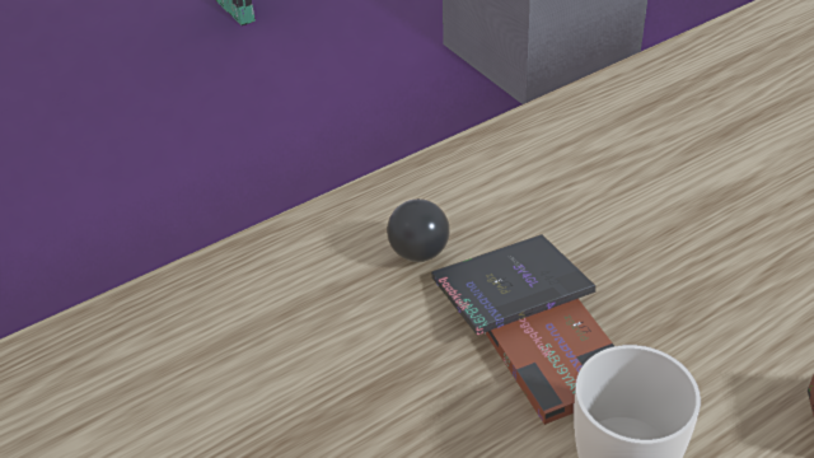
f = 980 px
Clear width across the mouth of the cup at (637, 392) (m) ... 0.064 meters
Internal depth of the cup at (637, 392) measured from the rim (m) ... 0.060 meters
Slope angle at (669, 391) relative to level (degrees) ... 87°
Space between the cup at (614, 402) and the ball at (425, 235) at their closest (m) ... 0.163 meters
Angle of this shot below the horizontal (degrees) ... 43°
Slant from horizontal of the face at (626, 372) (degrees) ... 87°
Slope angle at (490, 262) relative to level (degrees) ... 11°
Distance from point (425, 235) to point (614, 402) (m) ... 0.177 meters
